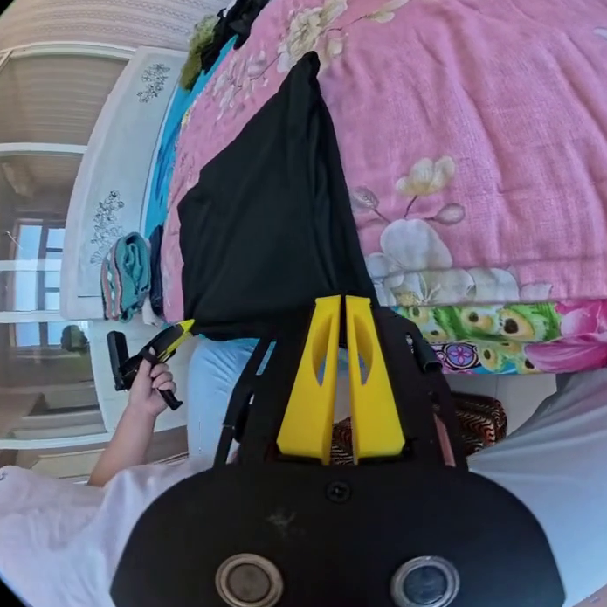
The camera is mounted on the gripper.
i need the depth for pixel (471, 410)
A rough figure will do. around 45 centimetres
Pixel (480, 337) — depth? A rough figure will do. around 14 centimetres
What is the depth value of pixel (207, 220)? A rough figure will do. around 37 centimetres
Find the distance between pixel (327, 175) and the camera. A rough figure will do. around 18 centimetres
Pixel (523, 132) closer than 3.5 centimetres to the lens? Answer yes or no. no
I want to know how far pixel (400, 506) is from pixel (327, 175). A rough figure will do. around 21 centimetres
